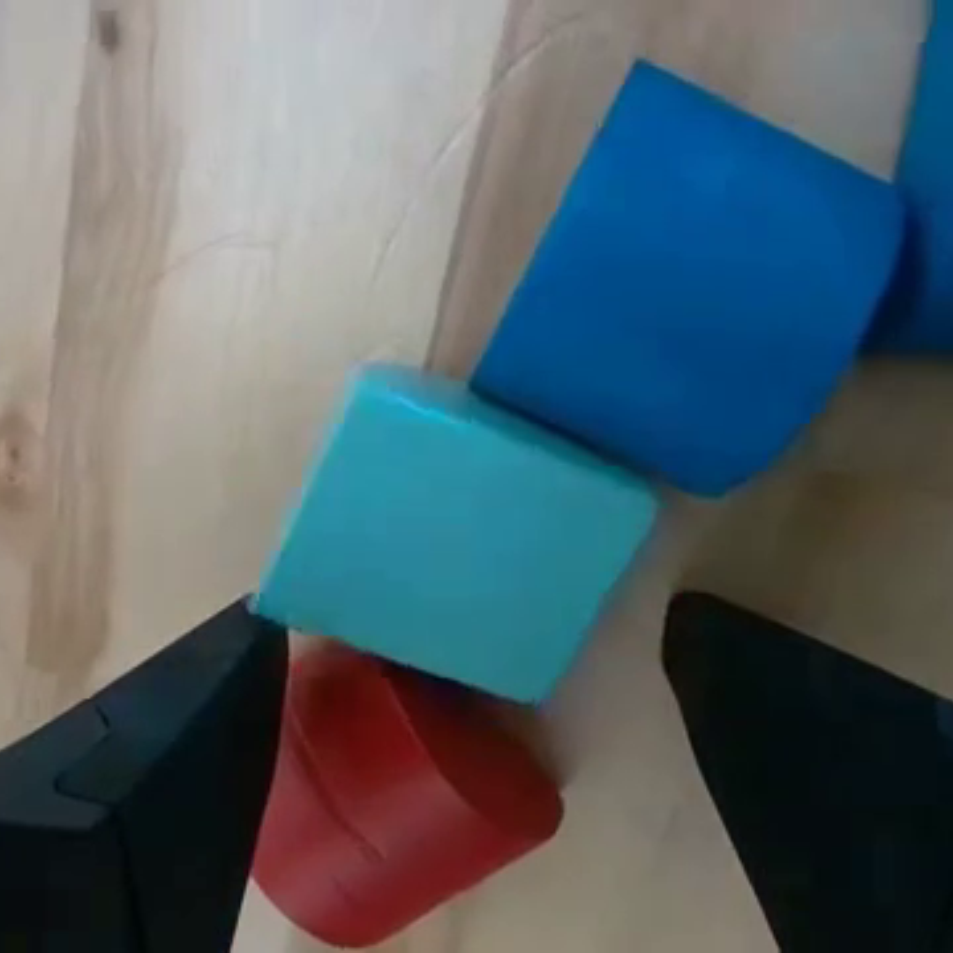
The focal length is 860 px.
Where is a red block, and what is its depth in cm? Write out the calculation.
Location: (387, 811)
Edge pixels: (274, 774), (522, 857)
Size in pixels = sqrt((522 - 274)**2 + (857 - 774)**2) = 262 px
True size ~ 2.9 cm
Depth = focal length * true size / size in pixels = 860 * 2.9 / 262 = 9.5 cm
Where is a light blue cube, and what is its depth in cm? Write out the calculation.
Location: (456, 538)
Edge pixels: (308, 475), (600, 607)
Size in pixels = sqrt((600 - 308)**2 + (607 - 475)**2) = 320 px
True size ~ 3.2 cm
Depth = focal length * true size / size in pixels = 860 * 3.2 / 320 = 8.6 cm
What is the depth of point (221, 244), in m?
0.100
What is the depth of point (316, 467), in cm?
8.2
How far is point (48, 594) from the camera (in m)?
0.115
